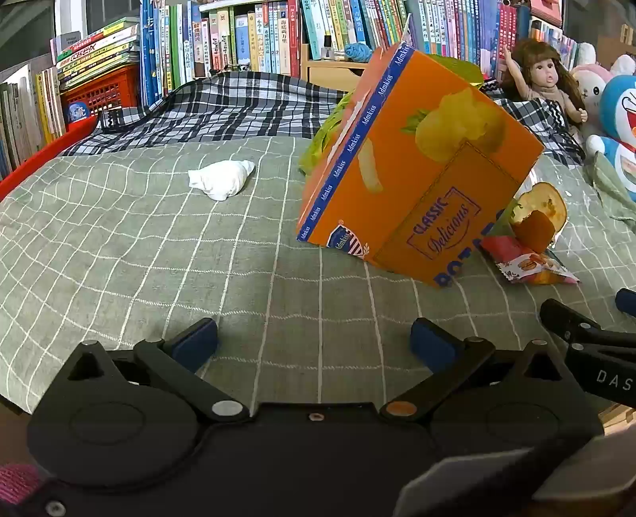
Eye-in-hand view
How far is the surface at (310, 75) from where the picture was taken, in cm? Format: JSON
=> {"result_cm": 52.1}
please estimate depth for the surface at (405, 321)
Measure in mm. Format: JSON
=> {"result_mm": 155}
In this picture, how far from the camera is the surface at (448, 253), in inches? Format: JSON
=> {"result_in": 6.3}
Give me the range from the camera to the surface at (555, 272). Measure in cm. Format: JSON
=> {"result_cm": 16.5}
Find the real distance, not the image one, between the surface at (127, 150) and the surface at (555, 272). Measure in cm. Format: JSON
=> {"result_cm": 51.1}
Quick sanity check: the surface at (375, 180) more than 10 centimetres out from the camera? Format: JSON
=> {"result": true}
